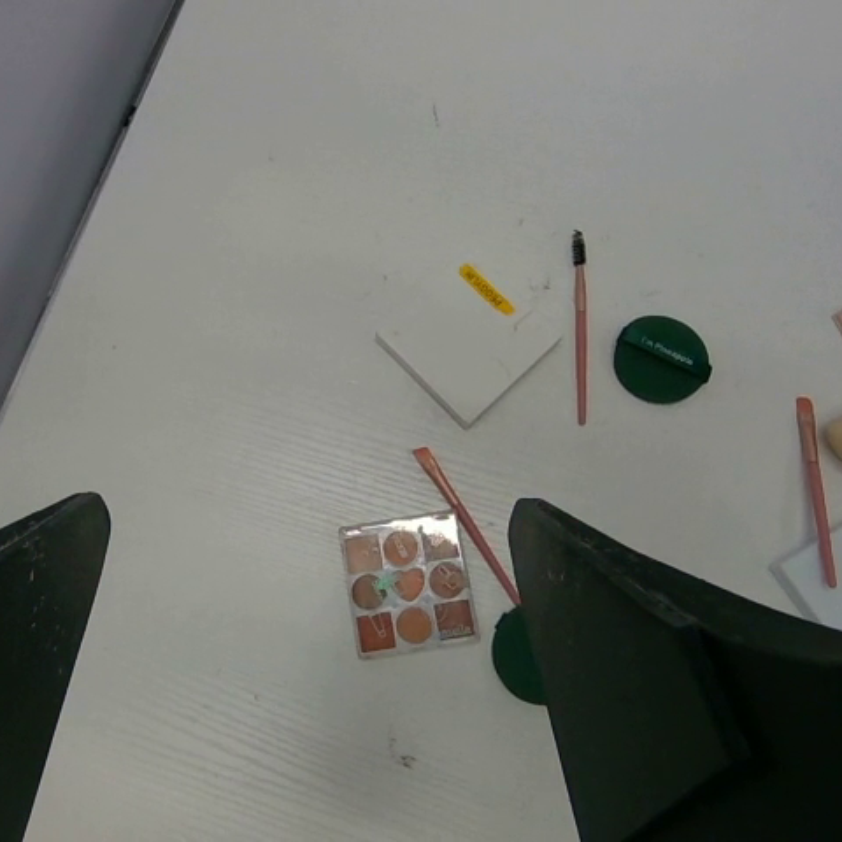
If I tell the robot to shift its gripper leftward in the camera frame, will that help it reach the palette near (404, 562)?
No.
Is it true or false that the palette lies on the side of the green disc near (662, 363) opposite the right?
True.
Suppose someone nudged the green disc farther from the gripper. In the camera's view, would it shift right or left?
Right.
